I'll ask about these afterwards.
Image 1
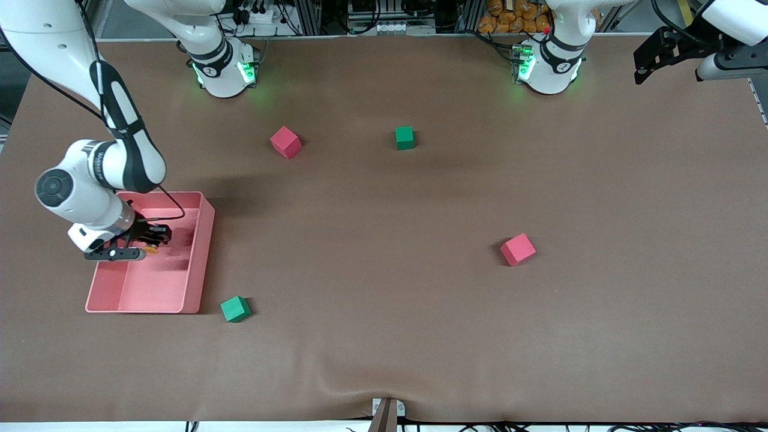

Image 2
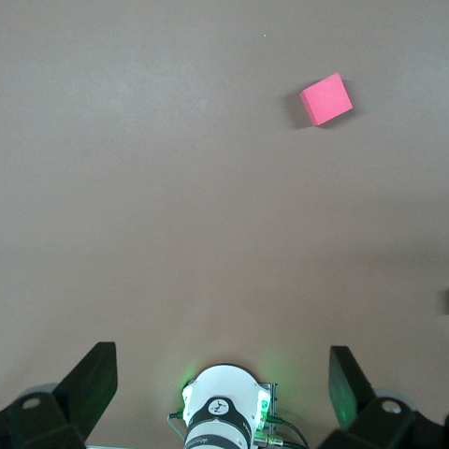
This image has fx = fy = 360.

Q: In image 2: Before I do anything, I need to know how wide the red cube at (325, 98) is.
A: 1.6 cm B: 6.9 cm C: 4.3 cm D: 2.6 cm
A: B
